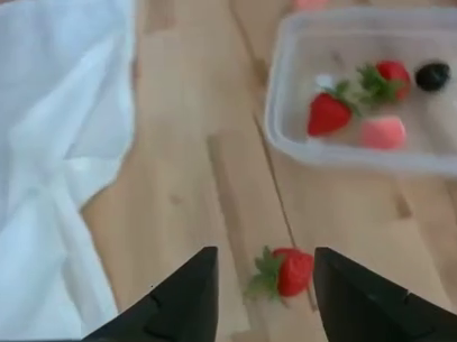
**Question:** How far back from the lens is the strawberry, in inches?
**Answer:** 9 in

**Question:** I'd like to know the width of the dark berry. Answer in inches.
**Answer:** 1 in

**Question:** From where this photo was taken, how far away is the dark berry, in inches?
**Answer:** 11 in

